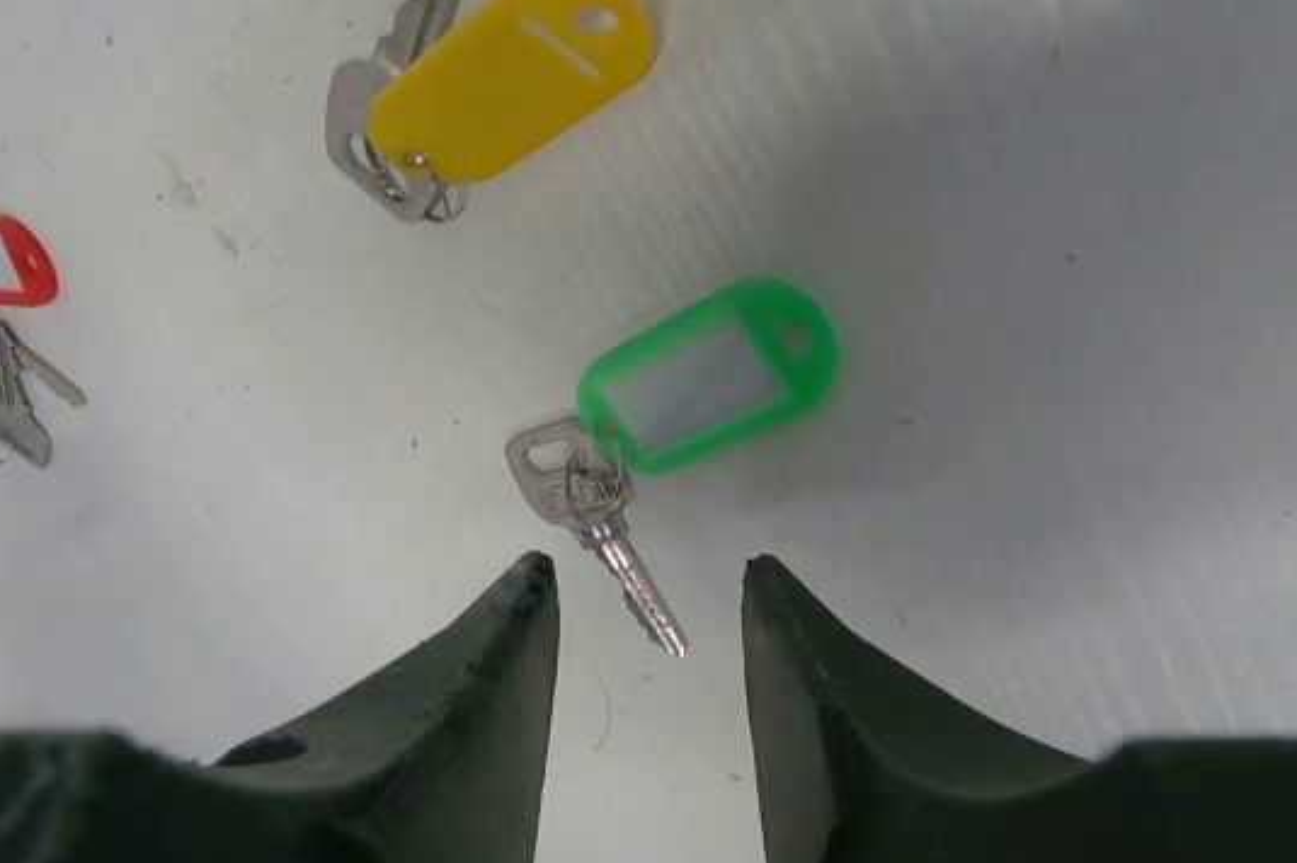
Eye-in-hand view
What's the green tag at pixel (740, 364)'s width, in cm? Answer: 2.2
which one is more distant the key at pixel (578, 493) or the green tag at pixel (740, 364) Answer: key
